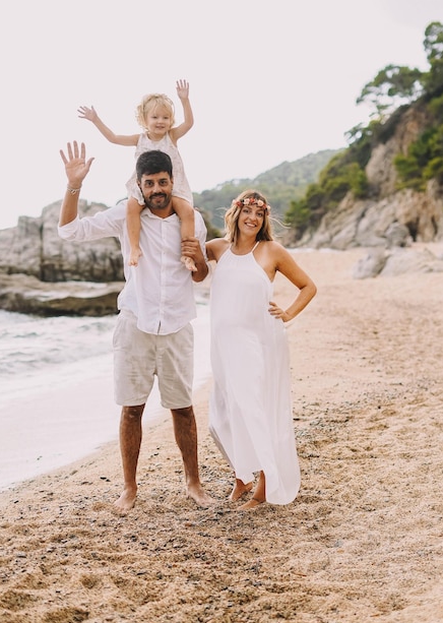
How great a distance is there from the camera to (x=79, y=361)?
10.6 m

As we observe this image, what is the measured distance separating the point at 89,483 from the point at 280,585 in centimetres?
204

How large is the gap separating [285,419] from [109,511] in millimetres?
1179

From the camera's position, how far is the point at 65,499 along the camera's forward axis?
4.03 metres

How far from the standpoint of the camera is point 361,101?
5032 centimetres

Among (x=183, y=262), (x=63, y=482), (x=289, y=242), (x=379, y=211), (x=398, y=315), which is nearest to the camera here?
(x=183, y=262)

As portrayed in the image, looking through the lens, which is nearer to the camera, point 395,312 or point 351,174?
point 395,312

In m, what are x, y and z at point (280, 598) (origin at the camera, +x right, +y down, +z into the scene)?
(0.25, 1.20, 2.62)

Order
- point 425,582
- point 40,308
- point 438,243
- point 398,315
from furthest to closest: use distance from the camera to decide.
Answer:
point 438,243 → point 40,308 → point 398,315 → point 425,582

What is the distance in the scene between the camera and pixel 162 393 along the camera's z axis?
384 centimetres

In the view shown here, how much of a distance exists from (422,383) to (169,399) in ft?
12.1

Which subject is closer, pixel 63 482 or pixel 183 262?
pixel 183 262

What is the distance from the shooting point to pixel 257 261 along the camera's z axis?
3817 mm

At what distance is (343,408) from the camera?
588 cm

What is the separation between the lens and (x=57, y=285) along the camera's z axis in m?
19.0

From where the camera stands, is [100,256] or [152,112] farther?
[100,256]

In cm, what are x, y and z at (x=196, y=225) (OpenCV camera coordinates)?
(-16, -54, 395)

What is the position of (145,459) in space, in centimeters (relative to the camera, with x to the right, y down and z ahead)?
(-59, 115, 488)

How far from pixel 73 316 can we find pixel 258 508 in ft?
47.8

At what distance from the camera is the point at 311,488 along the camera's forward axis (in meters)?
4.02

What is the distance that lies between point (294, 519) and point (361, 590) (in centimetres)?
93

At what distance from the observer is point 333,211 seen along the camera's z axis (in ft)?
166

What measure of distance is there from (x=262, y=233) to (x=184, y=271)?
0.55 metres
